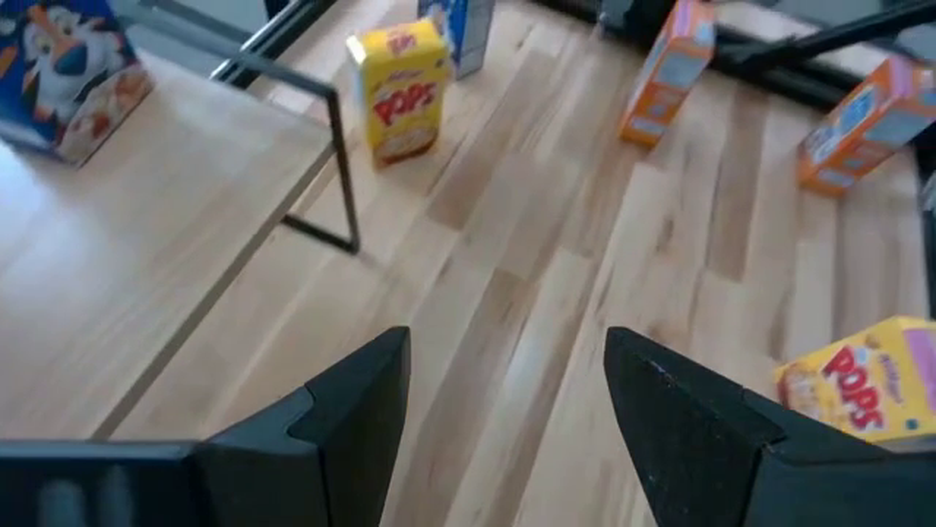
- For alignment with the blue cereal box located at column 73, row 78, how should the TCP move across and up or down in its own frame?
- left by 214mm, up by 64mm
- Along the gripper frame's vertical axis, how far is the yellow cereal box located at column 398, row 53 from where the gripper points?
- up by 87mm
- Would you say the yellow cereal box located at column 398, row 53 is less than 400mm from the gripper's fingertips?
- yes
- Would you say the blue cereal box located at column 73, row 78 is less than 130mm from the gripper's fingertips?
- no
